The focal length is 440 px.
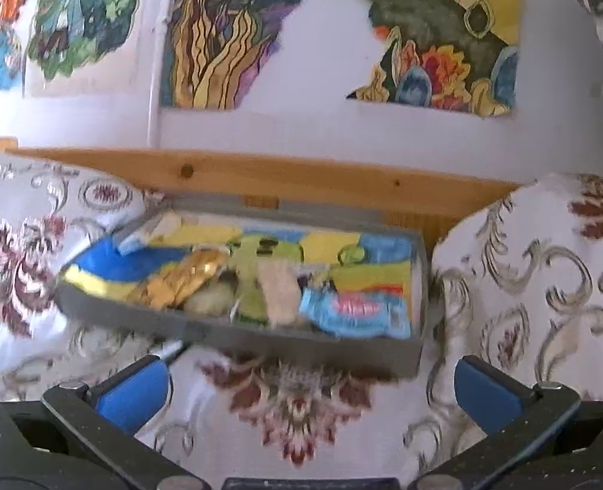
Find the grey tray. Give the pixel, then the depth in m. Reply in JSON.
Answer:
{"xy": [247, 339], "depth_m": 0.357}

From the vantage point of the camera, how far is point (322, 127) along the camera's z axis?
62.6 cm

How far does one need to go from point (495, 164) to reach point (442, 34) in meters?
0.203

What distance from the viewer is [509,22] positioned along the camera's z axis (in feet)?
1.753

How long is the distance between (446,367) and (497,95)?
428mm

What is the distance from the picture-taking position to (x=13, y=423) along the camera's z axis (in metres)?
0.063

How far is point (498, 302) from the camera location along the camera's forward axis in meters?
0.374

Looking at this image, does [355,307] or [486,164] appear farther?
[486,164]

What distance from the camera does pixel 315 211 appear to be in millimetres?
585

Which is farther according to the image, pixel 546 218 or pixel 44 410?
pixel 546 218

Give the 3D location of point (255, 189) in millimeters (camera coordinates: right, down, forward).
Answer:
(-62, -74, 593)

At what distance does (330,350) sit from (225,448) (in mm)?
112

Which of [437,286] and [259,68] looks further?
[259,68]

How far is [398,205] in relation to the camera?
1.840 feet

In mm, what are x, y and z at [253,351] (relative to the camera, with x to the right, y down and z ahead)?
(-40, 89, 362)

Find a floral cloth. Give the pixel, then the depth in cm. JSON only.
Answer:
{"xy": [10, 259], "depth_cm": 41.9}

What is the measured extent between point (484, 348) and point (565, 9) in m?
0.531

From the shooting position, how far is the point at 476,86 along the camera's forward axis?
0.570 metres

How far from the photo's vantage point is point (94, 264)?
45.2cm
